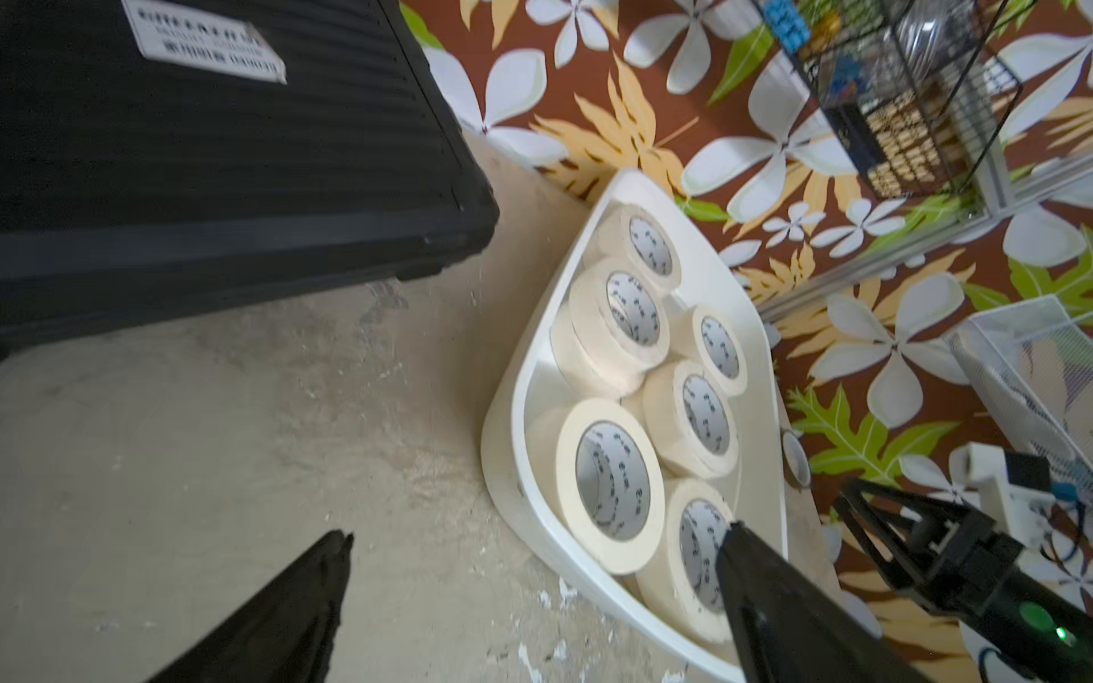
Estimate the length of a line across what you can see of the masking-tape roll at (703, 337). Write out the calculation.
Real size ≈ 11.5 cm
Opposite edges: (677, 315), (747, 372)
Size in pixels = sqrt((747 - 677)^2 + (372 - 315)^2) = 90 px
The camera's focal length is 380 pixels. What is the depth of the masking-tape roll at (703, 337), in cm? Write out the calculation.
Depth = focal length * real size / size in pixels = 380 * 11.5 / 90 = 48.6 cm
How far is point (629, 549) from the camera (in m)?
0.271
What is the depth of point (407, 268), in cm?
29.6
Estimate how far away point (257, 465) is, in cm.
22.1
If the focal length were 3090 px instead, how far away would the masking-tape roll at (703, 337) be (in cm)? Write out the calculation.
Depth = focal length * real size / size in pixels = 3090 * 11.5 / 90 = 394.8 cm
